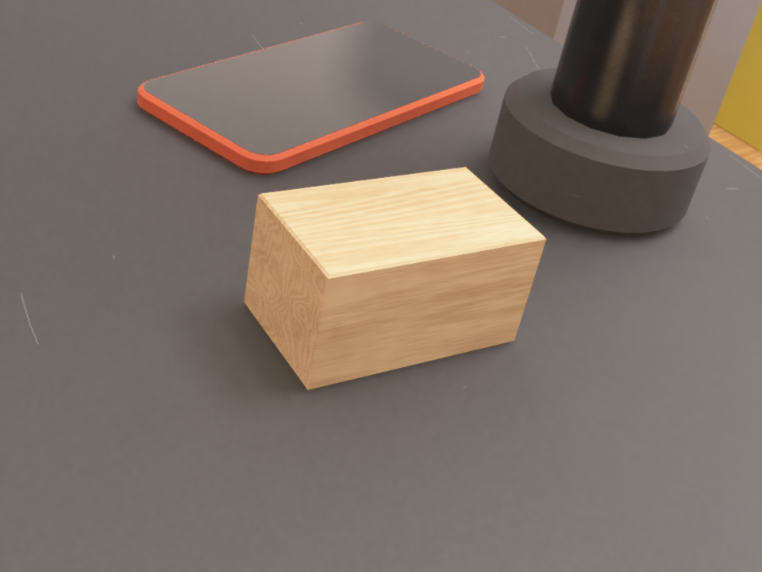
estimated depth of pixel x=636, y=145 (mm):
393
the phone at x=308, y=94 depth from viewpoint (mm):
442
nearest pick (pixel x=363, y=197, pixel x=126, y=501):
pixel x=126, y=501
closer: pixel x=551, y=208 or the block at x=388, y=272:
block at x=388, y=272
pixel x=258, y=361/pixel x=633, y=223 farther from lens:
pixel x=633, y=223
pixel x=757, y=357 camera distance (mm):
355
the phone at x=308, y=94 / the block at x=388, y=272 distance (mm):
174
